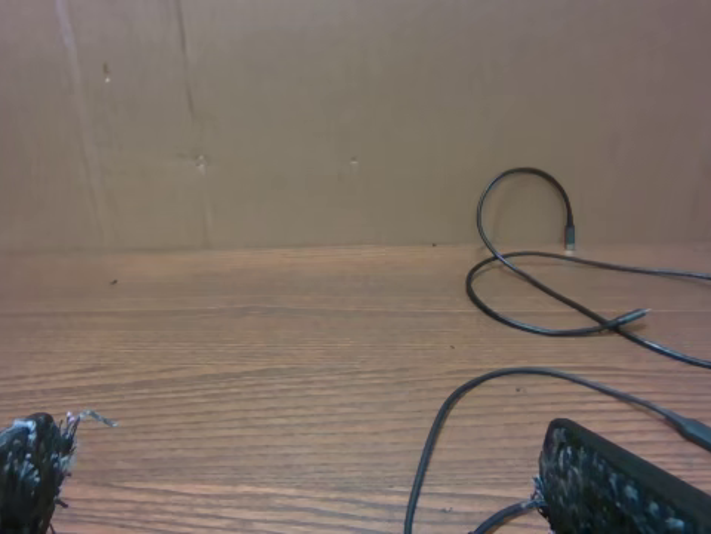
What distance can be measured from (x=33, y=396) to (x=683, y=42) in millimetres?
732

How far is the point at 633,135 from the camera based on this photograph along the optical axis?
1.940 feet

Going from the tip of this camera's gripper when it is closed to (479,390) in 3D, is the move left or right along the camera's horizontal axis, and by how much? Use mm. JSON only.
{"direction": "right", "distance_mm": 104}

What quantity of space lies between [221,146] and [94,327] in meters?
0.261

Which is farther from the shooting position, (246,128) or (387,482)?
(246,128)

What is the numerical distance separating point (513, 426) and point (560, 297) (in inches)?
8.04

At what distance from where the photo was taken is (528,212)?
627mm

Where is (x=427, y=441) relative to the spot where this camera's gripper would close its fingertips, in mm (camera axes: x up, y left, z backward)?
(-83, -57, -236)

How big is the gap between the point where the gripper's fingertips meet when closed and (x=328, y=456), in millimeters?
247

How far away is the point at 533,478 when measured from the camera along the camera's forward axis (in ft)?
1.020

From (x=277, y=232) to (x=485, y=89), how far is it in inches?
11.92

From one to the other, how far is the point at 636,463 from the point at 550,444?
0.83 inches

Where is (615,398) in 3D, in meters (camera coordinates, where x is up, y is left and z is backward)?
(-0.099, -0.194, -0.379)

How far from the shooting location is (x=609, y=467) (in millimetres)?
80

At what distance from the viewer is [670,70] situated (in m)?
0.562

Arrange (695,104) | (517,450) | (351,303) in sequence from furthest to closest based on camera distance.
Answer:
(695,104) → (351,303) → (517,450)

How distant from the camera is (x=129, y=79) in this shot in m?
0.543

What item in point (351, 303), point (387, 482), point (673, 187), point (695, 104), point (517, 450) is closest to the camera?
point (387, 482)

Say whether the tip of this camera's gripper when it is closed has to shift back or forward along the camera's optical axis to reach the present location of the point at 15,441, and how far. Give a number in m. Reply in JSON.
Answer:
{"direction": "back", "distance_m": 0.023}

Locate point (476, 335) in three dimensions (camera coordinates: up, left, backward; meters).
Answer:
(-0.063, -0.109, -0.453)

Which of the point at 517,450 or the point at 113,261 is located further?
the point at 113,261

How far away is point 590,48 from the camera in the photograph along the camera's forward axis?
54.9 cm

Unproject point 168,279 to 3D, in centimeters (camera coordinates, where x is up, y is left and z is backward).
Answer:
(-1.5, 22.4, -55.5)

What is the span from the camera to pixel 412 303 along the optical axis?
0.505m

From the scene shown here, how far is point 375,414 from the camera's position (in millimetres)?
359

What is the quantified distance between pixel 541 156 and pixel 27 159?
0.644 metres

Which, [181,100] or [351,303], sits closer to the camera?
[351,303]
